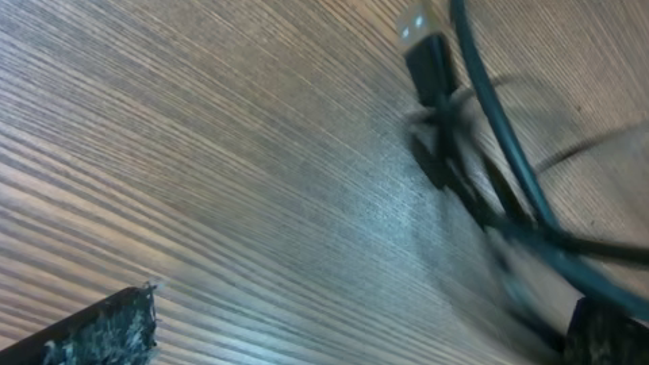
The depth of the point at (x=98, y=188) is 8.0 inches.
The depth of the point at (x=396, y=175) is 9.9 inches.
The depth of the point at (x=10, y=15) is 6.6 inches.
